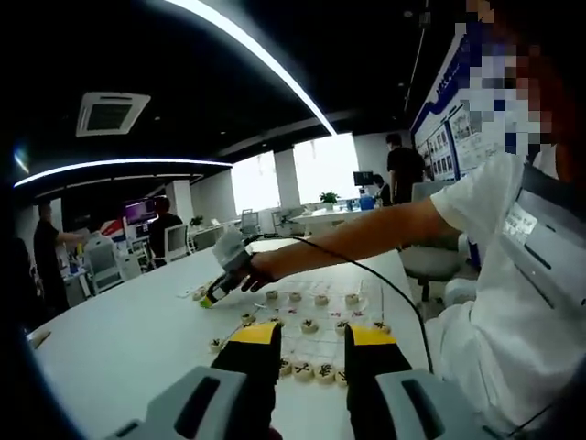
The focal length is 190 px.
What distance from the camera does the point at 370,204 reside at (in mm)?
2382

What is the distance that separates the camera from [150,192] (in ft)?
17.30

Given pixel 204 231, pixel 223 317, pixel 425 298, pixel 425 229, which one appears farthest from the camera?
pixel 204 231

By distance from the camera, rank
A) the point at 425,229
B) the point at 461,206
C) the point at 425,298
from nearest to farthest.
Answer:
the point at 461,206 → the point at 425,229 → the point at 425,298

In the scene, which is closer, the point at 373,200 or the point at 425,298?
the point at 425,298

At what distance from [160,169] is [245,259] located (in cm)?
593.0

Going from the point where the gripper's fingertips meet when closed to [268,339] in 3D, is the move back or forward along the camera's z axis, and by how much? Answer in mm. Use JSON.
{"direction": "back", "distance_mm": 34}

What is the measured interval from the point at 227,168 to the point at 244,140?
5.580 feet

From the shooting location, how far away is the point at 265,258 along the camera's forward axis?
38.4 centimetres

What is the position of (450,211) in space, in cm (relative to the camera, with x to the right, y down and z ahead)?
(25.8, -4.9, 28.0)

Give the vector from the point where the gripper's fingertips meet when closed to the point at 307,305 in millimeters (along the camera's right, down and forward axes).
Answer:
(2, 84, 249)

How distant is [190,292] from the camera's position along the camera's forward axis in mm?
497

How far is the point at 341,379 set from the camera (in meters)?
0.17

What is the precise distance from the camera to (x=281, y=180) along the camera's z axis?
5.22 m

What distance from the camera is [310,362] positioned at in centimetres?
21.9

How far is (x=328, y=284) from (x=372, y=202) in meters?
2.15

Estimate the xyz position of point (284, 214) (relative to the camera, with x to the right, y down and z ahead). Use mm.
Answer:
(-603, -625, 4986)

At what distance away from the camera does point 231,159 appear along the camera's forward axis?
17.593 feet

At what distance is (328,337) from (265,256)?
204 millimetres

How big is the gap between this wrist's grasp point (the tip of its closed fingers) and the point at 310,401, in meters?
0.13

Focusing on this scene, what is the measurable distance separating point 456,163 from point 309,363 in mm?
2897

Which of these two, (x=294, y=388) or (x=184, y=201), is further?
(x=184, y=201)

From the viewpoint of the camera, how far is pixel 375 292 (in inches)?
14.78

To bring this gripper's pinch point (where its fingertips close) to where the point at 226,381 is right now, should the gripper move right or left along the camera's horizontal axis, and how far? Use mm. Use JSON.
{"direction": "left", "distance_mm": 26}

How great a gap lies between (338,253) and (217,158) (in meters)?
5.58

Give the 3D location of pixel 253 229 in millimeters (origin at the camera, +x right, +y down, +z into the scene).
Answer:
(-1260, -200, 4387)

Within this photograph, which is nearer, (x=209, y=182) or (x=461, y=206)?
(x=461, y=206)
